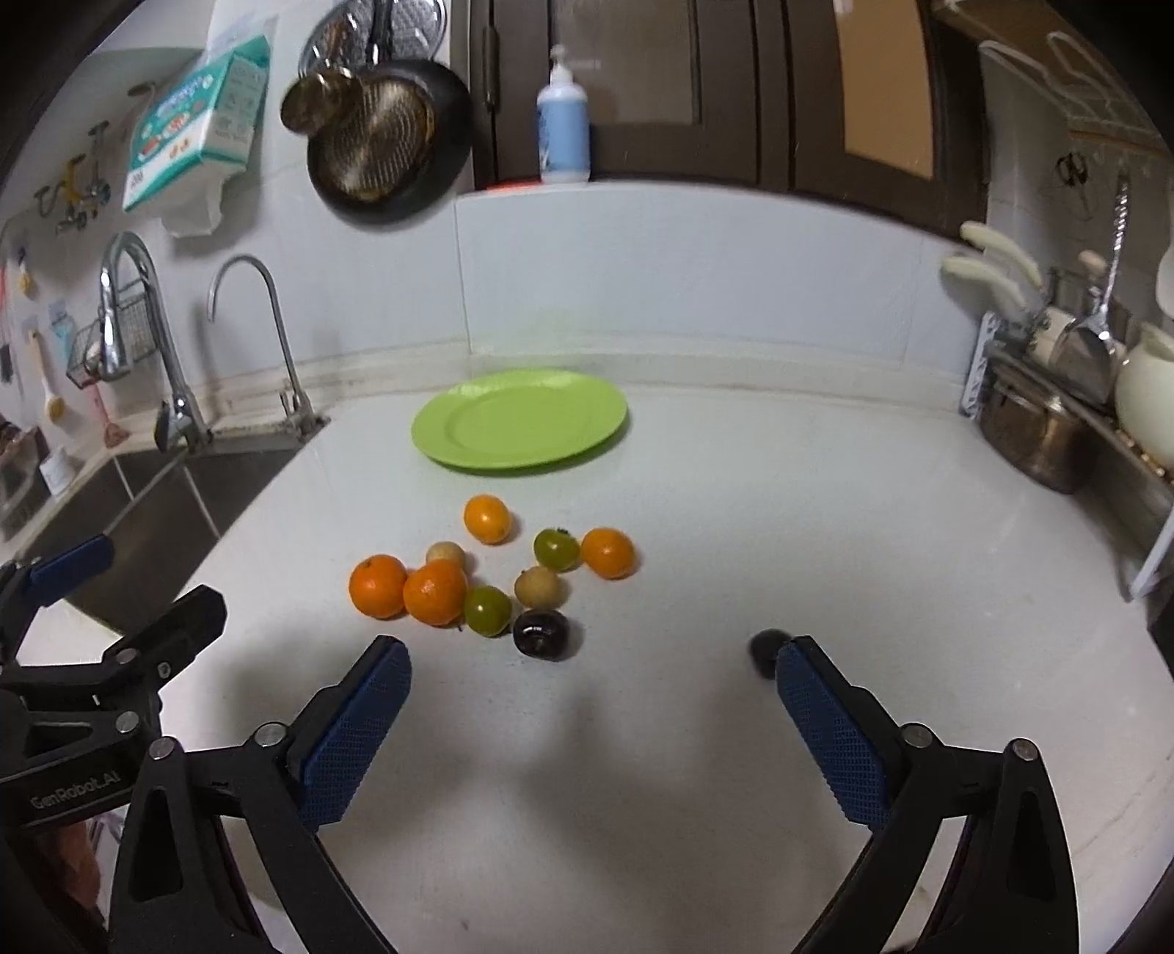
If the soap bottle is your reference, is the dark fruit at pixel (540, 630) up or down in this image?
down
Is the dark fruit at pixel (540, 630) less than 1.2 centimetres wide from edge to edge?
no
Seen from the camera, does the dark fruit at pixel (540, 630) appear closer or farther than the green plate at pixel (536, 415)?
closer
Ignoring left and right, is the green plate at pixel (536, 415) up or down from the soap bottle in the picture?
down
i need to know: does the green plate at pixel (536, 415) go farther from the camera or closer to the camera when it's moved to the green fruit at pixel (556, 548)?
closer
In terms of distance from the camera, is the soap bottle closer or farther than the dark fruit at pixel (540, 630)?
farther
